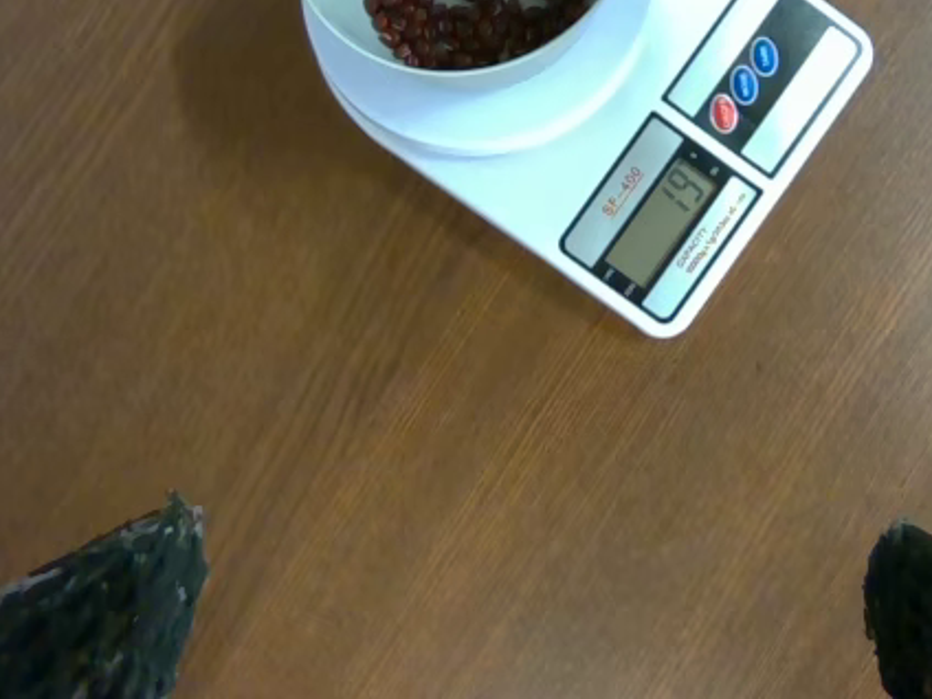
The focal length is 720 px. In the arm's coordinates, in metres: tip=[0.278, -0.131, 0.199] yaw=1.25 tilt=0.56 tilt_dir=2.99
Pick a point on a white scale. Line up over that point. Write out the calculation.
White scale: at (625, 159)
Going straight down, the gripper lands at: (595, 433)
Error right in the image ≈ 0.012 m
Error up in the image ≈ 0.110 m
Image right, in the arm's axes = (cos(yaw), sin(yaw)) = (cos(1.25), sin(1.25)) = (0.315, 0.949)
Image up, in the arm's axes = (-sin(yaw), cos(yaw)) = (-0.949, 0.315)
Move = error right × image right + error up × image up = 0.012 × (0.315, 0.949) + 0.110 × (-0.949, 0.315) = (-0.101, 0.046) m
Target = tip + move = (0.278, -0.131) + (-0.101, 0.046) = (0.177, -0.085) m
Length of the move = √((-0.101)² + 0.046²) = 0.111 m
Lined up to begin with (within 0.02 m)? 0.111 ≥ 0.02, so no
